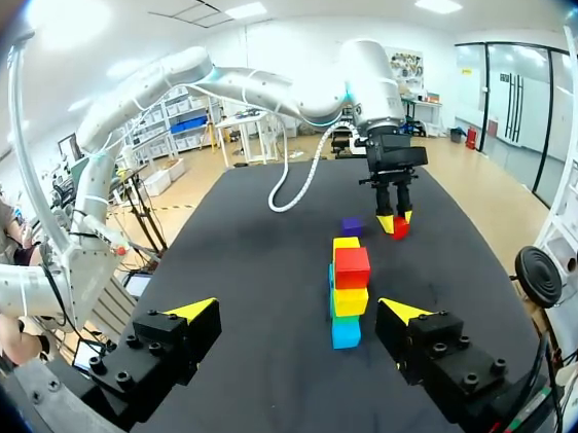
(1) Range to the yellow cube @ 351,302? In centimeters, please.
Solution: 20
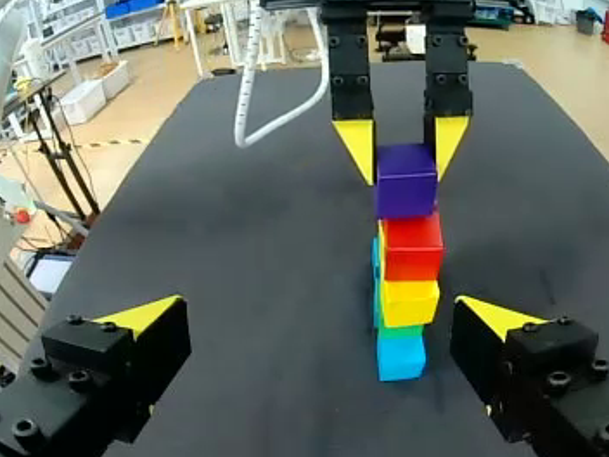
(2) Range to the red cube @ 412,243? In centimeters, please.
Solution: 19
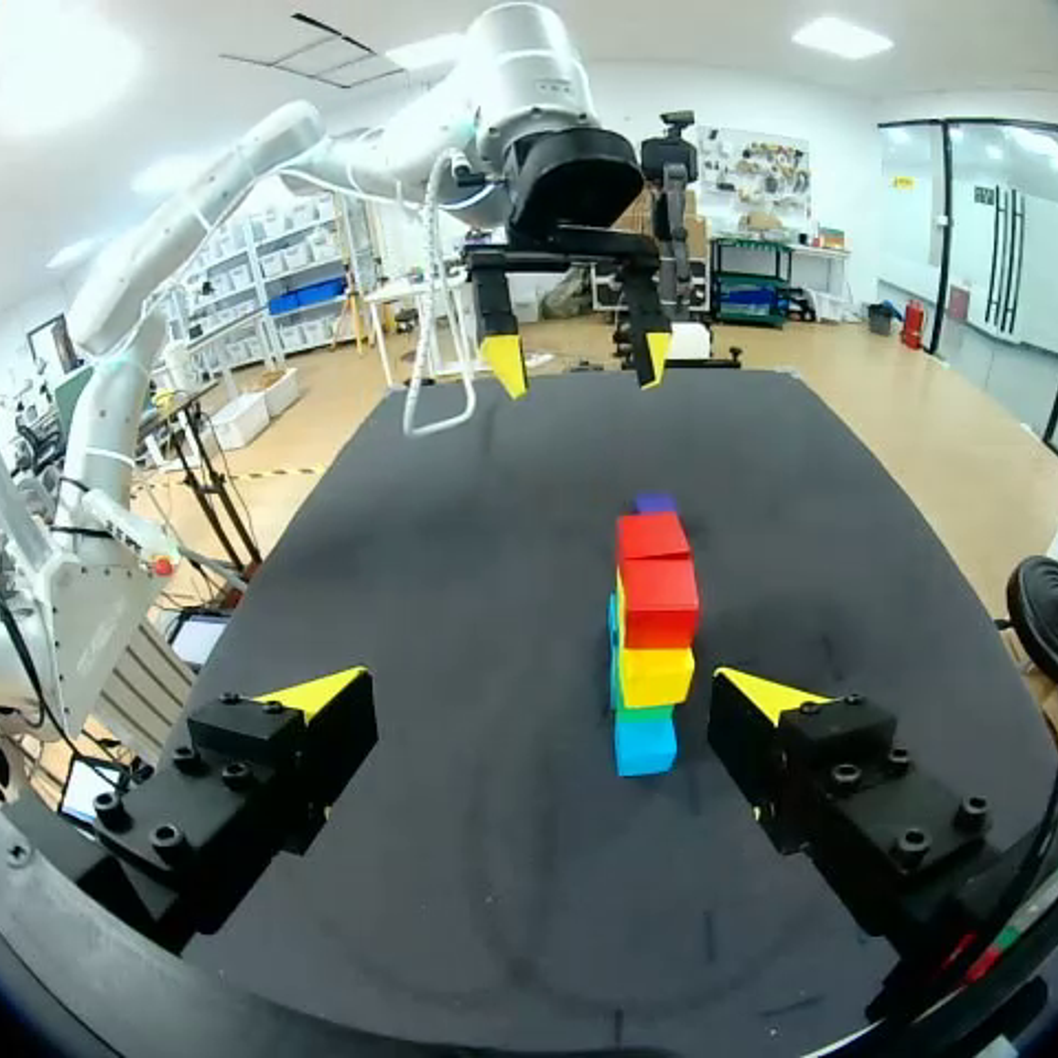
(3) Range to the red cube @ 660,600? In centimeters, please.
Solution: 19
